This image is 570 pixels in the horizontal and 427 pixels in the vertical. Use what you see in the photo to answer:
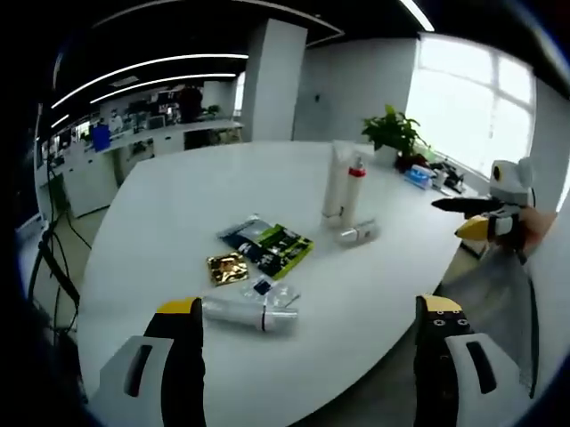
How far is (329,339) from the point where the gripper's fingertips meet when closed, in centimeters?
13.3

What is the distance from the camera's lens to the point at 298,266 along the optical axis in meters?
0.306

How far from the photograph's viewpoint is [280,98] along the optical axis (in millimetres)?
2422

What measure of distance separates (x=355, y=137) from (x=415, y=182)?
212.8 cm

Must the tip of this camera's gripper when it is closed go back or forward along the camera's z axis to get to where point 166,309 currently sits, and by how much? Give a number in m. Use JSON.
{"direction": "back", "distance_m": 0.052}

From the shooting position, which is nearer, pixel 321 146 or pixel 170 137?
pixel 321 146

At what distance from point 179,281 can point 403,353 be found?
0.344m

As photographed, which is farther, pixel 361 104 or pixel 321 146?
pixel 361 104

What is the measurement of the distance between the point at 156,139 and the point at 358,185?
2305mm

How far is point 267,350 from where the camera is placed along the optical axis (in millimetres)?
179

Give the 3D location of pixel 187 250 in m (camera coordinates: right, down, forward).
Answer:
(-0.210, 0.057, 0.292)

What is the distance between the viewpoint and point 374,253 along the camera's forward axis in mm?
353

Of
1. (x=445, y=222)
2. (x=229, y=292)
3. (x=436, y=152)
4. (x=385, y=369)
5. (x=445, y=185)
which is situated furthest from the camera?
(x=436, y=152)

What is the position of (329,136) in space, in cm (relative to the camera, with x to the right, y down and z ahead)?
(45.1, -140.5, 296.9)

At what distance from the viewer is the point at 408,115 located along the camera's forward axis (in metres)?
1.885

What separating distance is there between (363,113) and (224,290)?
2870mm

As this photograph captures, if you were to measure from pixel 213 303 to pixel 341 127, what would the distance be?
307.8 centimetres

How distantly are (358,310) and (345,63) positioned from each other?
3.346 meters

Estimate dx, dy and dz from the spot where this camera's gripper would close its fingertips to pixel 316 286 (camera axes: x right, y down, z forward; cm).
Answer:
(2.3, 5.3, 15.0)

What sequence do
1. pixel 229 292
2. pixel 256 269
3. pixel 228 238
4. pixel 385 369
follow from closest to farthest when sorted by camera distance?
1. pixel 385 369
2. pixel 229 292
3. pixel 256 269
4. pixel 228 238

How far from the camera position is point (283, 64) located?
2062 millimetres

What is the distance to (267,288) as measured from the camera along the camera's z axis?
256 millimetres

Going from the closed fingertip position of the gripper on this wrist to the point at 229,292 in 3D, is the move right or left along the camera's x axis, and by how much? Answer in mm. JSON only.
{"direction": "left", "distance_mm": 104}

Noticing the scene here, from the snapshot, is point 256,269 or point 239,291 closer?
point 239,291

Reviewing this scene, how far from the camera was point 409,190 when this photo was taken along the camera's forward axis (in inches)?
28.57

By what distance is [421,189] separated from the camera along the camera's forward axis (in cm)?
78.9

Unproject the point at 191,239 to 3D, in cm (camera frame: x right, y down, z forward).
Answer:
(-21.5, 4.0, 31.7)
